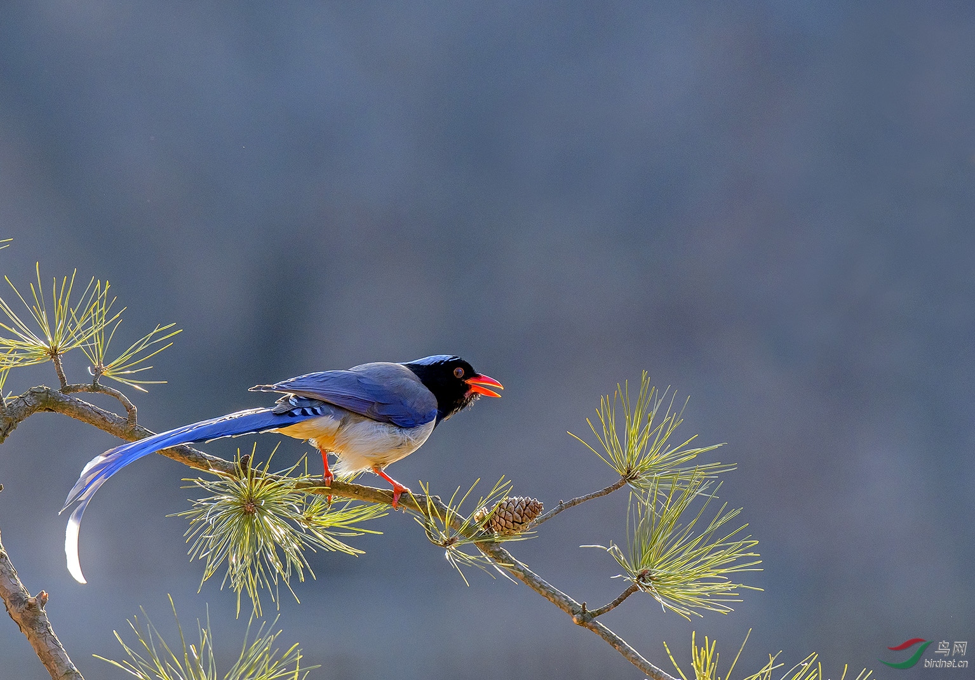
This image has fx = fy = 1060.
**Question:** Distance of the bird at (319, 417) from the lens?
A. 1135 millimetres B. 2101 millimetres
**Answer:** A

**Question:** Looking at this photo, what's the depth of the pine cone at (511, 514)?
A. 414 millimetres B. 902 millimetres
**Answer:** B

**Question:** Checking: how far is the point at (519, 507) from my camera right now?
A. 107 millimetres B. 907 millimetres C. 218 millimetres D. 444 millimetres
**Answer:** B

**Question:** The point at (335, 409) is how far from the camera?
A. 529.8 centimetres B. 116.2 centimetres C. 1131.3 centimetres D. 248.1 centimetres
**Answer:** B

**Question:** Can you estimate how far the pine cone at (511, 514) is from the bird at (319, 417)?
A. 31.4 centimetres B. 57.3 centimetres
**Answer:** A

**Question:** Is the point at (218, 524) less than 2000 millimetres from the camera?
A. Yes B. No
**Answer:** A

